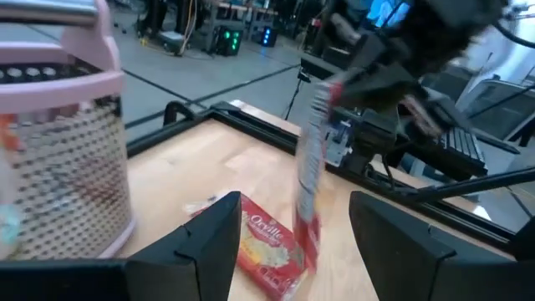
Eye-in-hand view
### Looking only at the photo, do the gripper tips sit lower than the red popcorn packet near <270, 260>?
no

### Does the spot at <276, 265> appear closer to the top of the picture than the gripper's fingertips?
no

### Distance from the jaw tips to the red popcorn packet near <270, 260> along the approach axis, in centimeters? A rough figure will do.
around 18 cm

